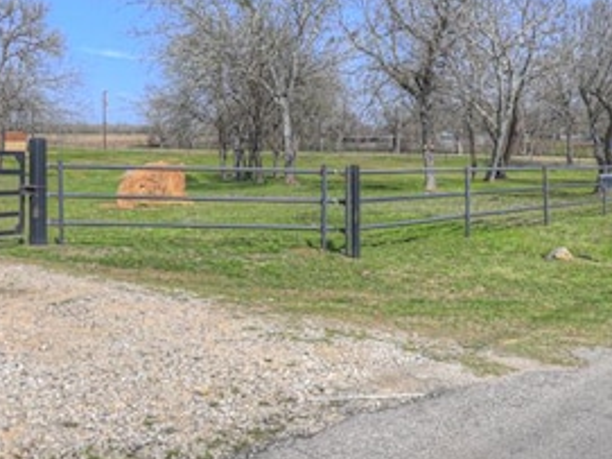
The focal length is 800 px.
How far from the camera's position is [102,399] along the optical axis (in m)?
4.74

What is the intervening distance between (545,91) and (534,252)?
75.7 feet

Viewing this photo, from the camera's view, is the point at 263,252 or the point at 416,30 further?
the point at 416,30

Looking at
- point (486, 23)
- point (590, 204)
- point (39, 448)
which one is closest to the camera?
point (39, 448)

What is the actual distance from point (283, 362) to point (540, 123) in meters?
49.2

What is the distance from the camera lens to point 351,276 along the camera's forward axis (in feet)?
32.5

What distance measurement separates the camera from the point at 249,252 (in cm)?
1146

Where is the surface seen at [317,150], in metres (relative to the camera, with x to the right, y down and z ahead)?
(0.78, -6.49, 66.38)

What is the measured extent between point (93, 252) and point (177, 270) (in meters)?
1.68

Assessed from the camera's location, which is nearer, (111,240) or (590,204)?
(111,240)

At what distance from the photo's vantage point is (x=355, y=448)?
428cm

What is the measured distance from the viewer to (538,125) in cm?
5449

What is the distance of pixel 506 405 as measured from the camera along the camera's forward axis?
5.18 m

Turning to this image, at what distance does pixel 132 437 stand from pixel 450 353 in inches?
116

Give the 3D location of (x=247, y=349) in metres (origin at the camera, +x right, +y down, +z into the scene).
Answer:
(-0.45, 0.87, 6.04)

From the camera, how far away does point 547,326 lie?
763cm

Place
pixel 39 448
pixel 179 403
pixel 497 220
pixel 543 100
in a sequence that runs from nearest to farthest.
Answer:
pixel 39 448, pixel 179 403, pixel 497 220, pixel 543 100

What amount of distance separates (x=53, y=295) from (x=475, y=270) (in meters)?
5.52

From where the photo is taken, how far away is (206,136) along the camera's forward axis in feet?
159

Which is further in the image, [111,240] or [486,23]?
[486,23]

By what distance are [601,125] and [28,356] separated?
33.2m

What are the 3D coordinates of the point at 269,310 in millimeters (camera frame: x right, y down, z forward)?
(-355, 734, 7551)

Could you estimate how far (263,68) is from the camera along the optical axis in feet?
107
